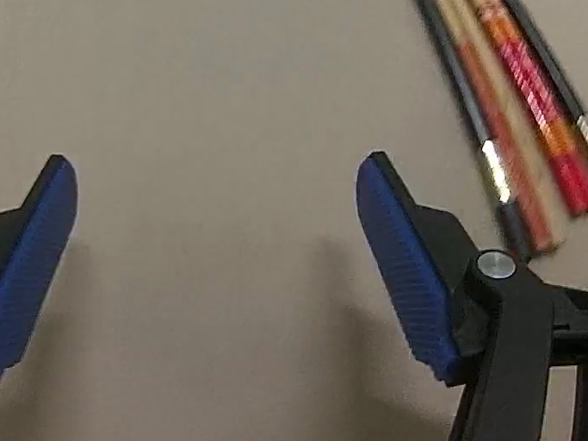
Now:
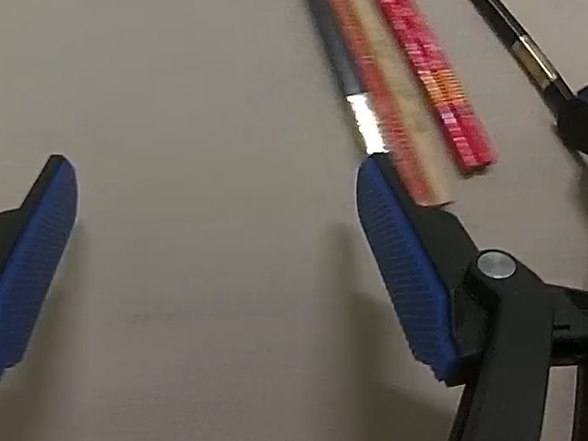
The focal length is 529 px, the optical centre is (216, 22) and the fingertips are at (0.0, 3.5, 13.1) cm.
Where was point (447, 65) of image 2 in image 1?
[560, 116]
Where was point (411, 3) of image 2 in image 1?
[528, 55]
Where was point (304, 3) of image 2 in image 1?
[430, 53]
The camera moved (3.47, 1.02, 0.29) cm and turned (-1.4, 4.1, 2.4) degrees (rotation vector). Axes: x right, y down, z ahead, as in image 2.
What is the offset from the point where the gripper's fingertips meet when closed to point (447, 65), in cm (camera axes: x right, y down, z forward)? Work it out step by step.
In image 1: (560, 116)
Lens distortion: too large to triangulate
Depth ≈ 16.1 cm
Right of the camera ≈ 7.6 cm
Down from the camera ≈ 1.4 cm
Offset = (right, down, depth) - fingertips = (7.6, 1.4, 16.1) - (0.0, 3.5, 13.1) = (7.6, -2.1, 3.0) cm
If I closed now, would that point be between the fingertips? no
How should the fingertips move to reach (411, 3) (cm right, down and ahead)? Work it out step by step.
In image 1: (528, 55)
Lens distortion: too large to triangulate
Depth ≈ 17.7 cm
Right of the camera ≈ 6.8 cm
Down from the camera ≈ -0.7 cm
Offset = (right, down, depth) - fingertips = (6.8, -0.7, 17.7) - (0.0, 3.5, 13.1) = (6.8, -4.2, 4.6) cm
If I closed now, would that point be between the fingertips? no
